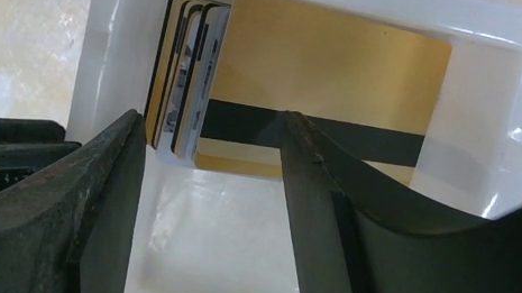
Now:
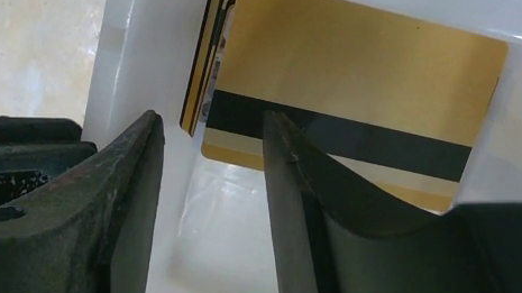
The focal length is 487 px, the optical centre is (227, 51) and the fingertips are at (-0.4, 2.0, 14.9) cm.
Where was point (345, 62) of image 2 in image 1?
[310, 62]
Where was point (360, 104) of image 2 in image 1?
[324, 100]
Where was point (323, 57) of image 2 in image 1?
[291, 58]
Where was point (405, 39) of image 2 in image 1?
[365, 40]
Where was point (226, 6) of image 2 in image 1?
[188, 13]
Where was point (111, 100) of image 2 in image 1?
[95, 102]
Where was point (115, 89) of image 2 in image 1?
[98, 91]
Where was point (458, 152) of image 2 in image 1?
[412, 140]
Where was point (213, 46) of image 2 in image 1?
[176, 54]
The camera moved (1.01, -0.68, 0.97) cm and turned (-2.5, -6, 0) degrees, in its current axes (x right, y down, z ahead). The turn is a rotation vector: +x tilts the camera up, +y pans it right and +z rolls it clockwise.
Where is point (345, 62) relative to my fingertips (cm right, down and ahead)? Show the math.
Same point in image 1: (310, 62)
Lens distortion: small
Corrected for the turn = (310, 62) rotated by (2.5, 6, 0) degrees = (364, 41)
Disparity in y = 41 - 62 = -21 px
Pixels from centre = 41 - 51 = -10 px
Depth = (focal length · move down - pixels from centre · move ahead) / disparity = (487 · (-0.68) - (-10) · 0.97) / (-21) = (-331.16 - (-9.7)) / (-21) = -321.46 / (-21) = 15.3 cm
Right of the camera = (x - centre x) · depth / focal length = (345 - 227) · 15.3 / 487 = 3.7 cm
Down from the camera = (y - centre y) · depth / focal length = (62 - 51) · 15.3 / 487 = 0.3 cm
From the fingertips = (right, down, depth) - fingertips = (3.7, 0.3, 15.3) - (-0.4, 2.0, 14.9) = (4.1, -1.7, 0.4) cm
Between the fingers? no
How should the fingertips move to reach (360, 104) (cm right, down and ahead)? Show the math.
Same point in image 1: (324, 100)
Lens distortion: small
Corrected for the turn = (324, 100) rotated by (2.5, 6, 0) degrees = (378, 80)
Disparity in y = 80 - 104 = -24 px
Pixels from centre = 80 - 51 = 29 px
Depth = (focal length · move down - pixels from centre · move ahead) / disparity = (487 · (-0.68) - 29 · 0.97) / (-24) = (-331.16 - 28.13) / (-24) = -359.29 / (-24) = 15.0 cm
Right of the camera = (x - centre x) · depth / focal length = (360 - 227) · 15.0 / 487 = 4.1 cm
Down from the camera = (y - centre y) · depth / focal length = (104 - 51) · 15.0 / 487 = 1.6 cm
From the fingertips = (right, down, depth) - fingertips = (4.1, 1.6, 15.0) - (-0.4, 2.0, 14.9) = (4.5, -0.4, 0.1) cm
Between the fingers? maybe
